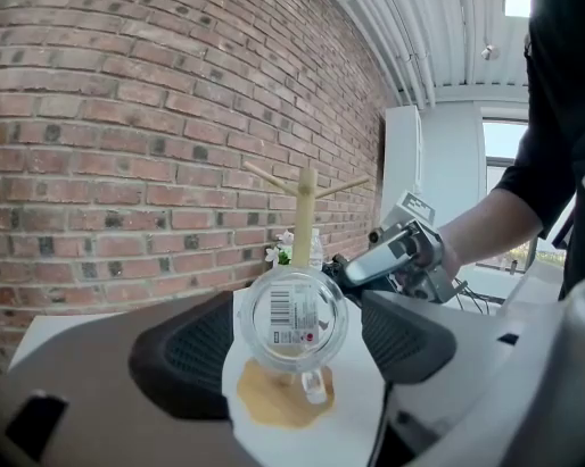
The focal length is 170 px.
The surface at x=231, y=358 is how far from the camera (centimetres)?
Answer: approximately 30.5 centimetres
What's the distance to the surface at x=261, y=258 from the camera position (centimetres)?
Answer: approximately 61.1 centimetres
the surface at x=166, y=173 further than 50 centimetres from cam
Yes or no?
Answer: no
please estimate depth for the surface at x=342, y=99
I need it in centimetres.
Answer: approximately 76.6 centimetres
